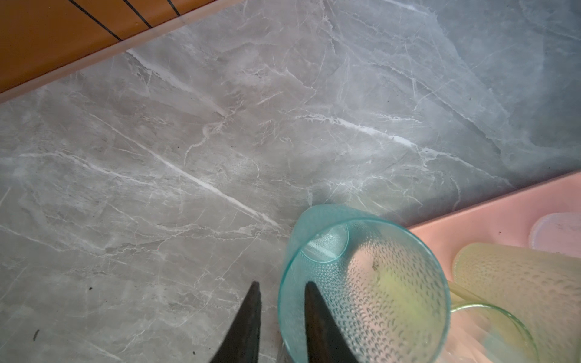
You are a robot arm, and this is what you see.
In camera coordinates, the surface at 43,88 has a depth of 8.4 inches.
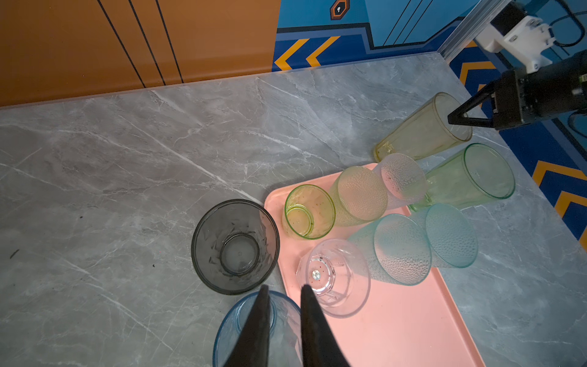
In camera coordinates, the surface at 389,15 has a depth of 19.2 inches.
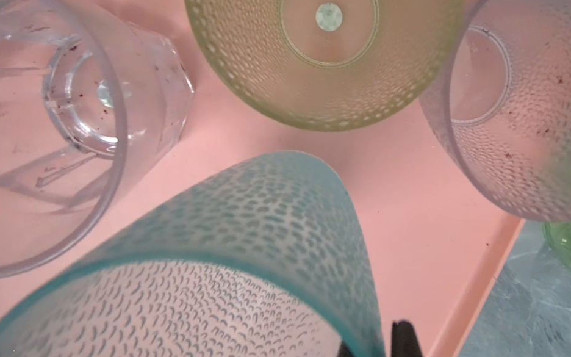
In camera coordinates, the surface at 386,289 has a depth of 9.3 inches.
